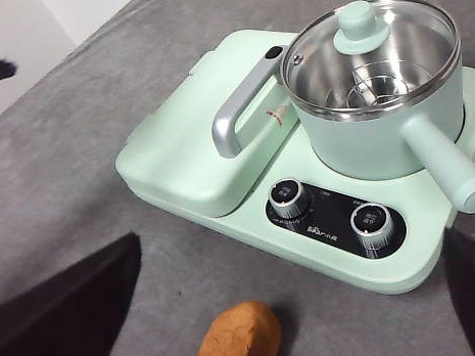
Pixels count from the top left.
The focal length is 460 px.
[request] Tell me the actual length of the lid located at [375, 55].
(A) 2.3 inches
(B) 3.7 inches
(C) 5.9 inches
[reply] C
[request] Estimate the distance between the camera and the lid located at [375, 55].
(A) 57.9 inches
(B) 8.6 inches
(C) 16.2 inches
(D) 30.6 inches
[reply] C
